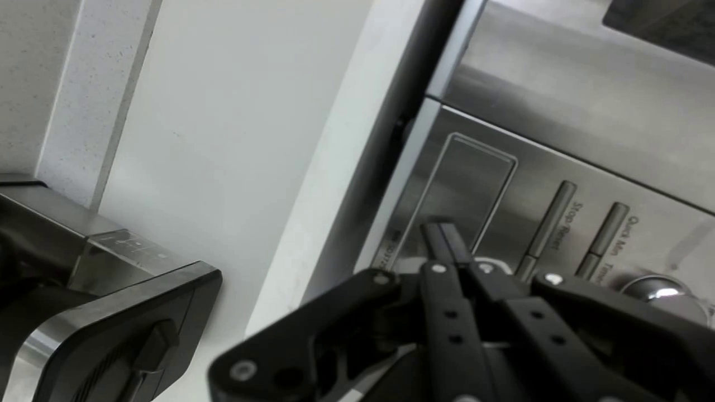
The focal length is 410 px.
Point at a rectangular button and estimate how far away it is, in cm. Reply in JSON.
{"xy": [559, 202], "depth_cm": 17.0}
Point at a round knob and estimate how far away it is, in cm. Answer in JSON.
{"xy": [656, 289], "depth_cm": 15.9}
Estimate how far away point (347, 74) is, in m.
0.168
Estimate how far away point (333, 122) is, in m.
0.171
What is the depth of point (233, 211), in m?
0.576
